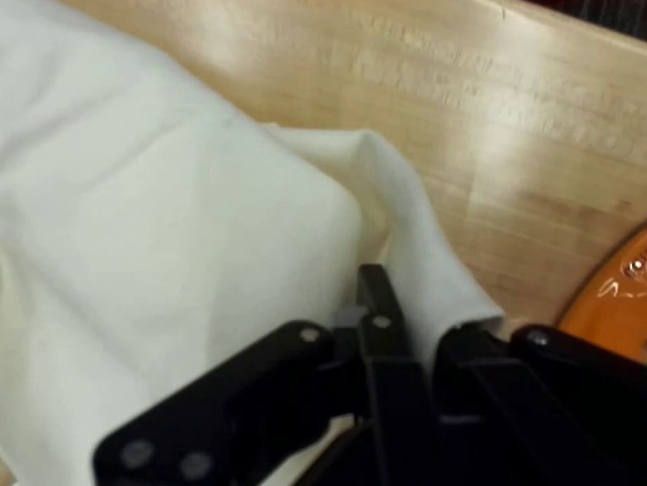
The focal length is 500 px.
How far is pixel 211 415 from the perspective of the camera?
9.0cm

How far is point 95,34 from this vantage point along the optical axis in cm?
18.8

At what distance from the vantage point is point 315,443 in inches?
4.70

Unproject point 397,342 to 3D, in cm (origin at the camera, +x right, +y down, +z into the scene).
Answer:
(1.7, 2.3, 11.8)

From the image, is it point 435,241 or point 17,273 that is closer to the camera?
point 435,241

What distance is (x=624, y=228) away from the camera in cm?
26.3

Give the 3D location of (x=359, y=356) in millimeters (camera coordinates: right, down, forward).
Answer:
(8, 27, 119)

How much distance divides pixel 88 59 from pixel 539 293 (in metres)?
0.240

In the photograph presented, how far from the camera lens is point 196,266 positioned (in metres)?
0.194

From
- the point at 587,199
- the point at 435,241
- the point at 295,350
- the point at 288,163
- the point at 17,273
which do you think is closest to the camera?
the point at 295,350

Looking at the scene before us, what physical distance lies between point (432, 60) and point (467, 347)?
0.522ft

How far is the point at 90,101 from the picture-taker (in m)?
0.192

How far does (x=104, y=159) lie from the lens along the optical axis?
0.196 metres

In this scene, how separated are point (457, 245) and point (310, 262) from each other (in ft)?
0.364

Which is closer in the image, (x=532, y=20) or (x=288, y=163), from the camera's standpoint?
(x=288, y=163)

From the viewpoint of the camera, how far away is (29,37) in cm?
18.7

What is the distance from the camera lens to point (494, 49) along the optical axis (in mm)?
234

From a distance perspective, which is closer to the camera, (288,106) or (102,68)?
(102,68)

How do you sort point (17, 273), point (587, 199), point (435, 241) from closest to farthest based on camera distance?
point (435, 241) < point (17, 273) < point (587, 199)

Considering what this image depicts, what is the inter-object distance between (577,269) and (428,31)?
0.471ft

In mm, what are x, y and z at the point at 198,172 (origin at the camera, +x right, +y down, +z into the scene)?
(-49, -27, 193)

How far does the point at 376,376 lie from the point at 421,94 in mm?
173
